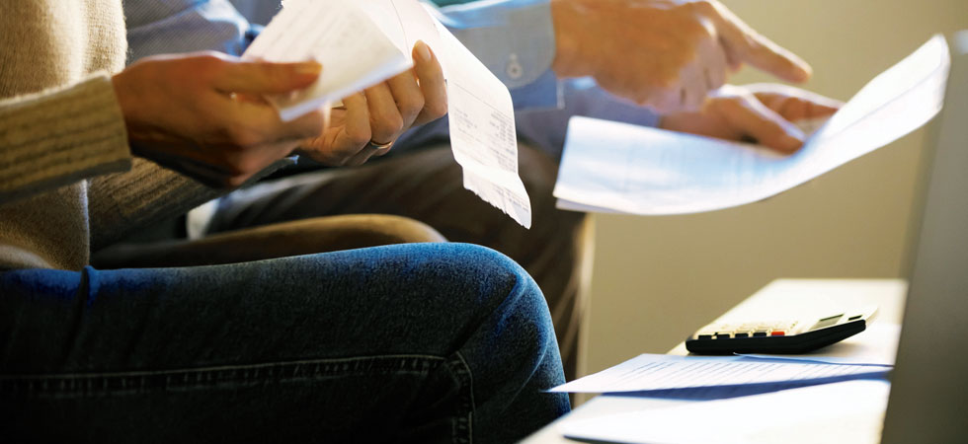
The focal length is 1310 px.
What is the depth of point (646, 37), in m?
1.09
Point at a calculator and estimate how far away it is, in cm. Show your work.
Pixel: (778, 334)
Endpoints: (685, 344), (873, 317)
Size in pixels = √((873 − 685)² + (344 − 317)²) = 190 px
Actual size ≈ 11.0 cm
Depth = focal length × actual size ÷ size in pixels = 1310 × 11.0 ÷ 190 = 75.8 cm
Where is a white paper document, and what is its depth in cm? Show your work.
Pixel: (741, 166)
Endpoints: (554, 192), (942, 101)
Size in pixels = √((942 − 554)² + (192 − 101)²) = 399 px
Actual size ≈ 29.3 cm
Depth = focal length × actual size ÷ size in pixels = 1310 × 29.3 ÷ 399 = 96.2 cm
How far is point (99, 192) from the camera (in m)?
0.87
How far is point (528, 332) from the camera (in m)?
0.72
